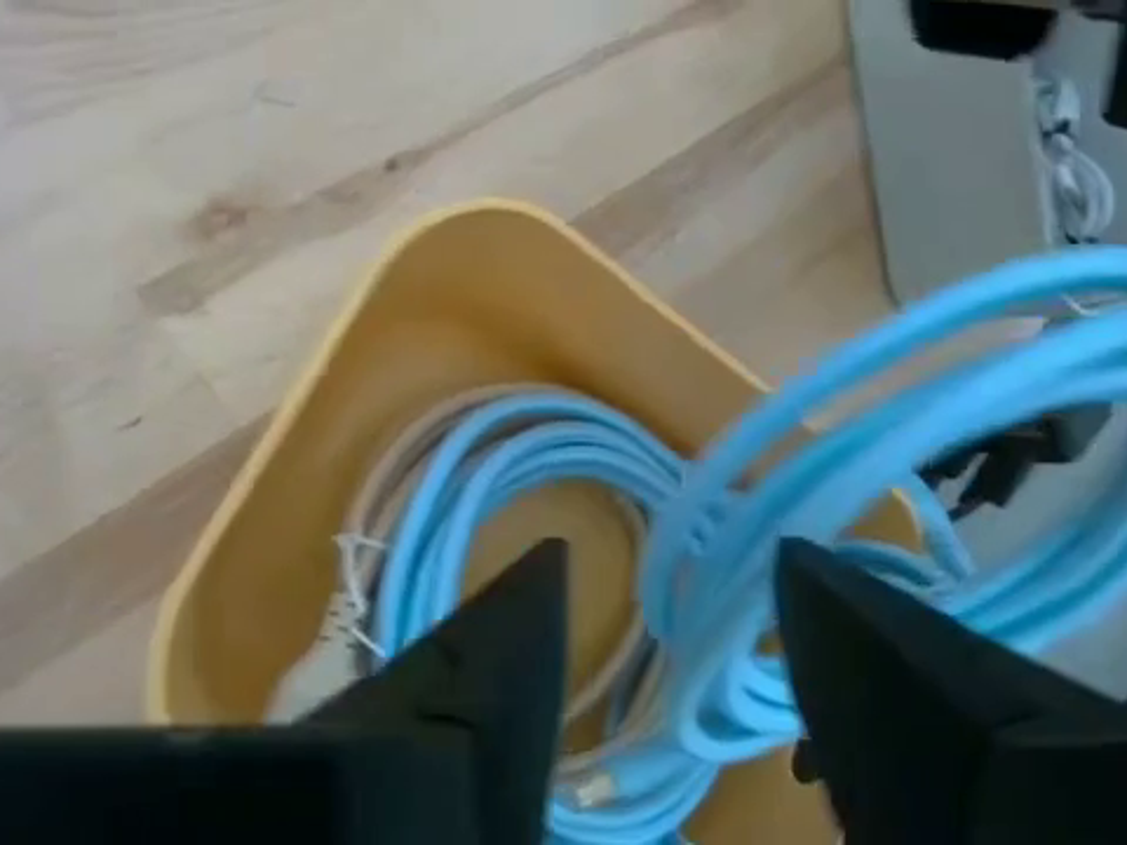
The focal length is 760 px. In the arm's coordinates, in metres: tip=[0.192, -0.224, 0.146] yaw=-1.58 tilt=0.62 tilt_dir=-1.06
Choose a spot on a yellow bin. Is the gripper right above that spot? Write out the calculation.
Yellow bin: at (393, 402)
Spot straight below the gripper: (429, 486)
Gap right in the image: about 0.004 m
Gap up in the image: about 0.020 m
Image right, in the arm's axes = (cos(yaw), sin(yaw)) = (cos(-1.58), sin(-1.58)) = (-0.009, -1.000)
Image up, in the arm's axes = (-sin(yaw), cos(yaw)) = (1.000, -0.009)
Move = gap right * image right + gap up * image up = 0.004 * (-0.009, -1.000) + 0.020 * (1.000, -0.009) = (0.020, -0.004) m
Goal = tip + move = (0.192, -0.224) + (0.020, -0.004) = (0.212, -0.228) m
Distance to move = sqrt(0.020^2 + (-0.004)^2) = 0.02040 m
Lined up (within 0.02 m)? 0.02040 >= 0.02, so no
